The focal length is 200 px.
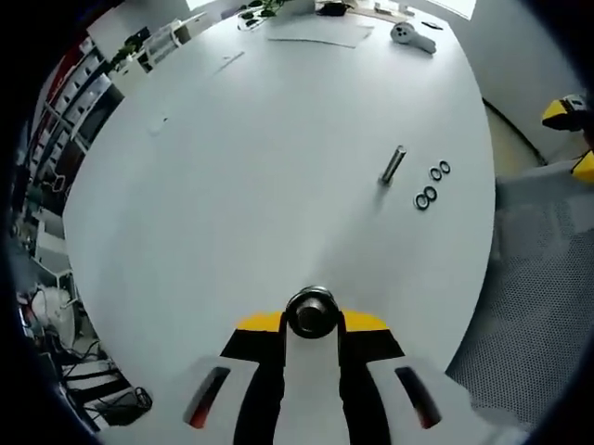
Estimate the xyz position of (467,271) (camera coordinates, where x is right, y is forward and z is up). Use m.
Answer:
(0.191, 0.174, -0.056)

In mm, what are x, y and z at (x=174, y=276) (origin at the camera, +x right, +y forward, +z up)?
(-166, 197, -65)

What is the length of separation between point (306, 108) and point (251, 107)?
0.286 ft

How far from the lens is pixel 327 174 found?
0.707 feet

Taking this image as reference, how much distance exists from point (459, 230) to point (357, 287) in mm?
147

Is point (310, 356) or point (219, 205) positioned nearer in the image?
point (310, 356)

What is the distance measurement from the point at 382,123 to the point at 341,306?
23.7cm

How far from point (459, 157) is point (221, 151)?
1.127 feet

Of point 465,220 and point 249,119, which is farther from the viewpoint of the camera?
point 249,119

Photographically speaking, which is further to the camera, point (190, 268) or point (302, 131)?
point (302, 131)

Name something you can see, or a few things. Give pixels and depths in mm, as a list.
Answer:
- white table [260,185]: 217 mm
- short threaded stud [392,166]: 175 mm

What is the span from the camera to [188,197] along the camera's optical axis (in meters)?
0.222

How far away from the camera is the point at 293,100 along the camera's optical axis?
253 mm

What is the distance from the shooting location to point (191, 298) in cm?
18.9

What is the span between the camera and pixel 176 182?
23.1 centimetres

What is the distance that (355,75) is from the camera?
26.6 centimetres

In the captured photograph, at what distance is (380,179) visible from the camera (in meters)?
0.210

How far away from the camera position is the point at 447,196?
19.9 centimetres
